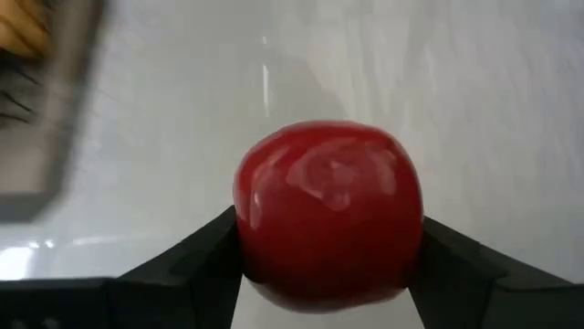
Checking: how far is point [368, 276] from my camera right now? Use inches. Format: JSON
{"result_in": 3.0}
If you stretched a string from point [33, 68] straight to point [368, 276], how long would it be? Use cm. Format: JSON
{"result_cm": 34.8}
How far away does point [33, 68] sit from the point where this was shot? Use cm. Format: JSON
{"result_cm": 27.2}
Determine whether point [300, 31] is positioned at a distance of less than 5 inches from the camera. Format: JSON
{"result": false}
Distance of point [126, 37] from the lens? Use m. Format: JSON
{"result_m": 0.268}
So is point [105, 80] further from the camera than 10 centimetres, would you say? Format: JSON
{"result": true}
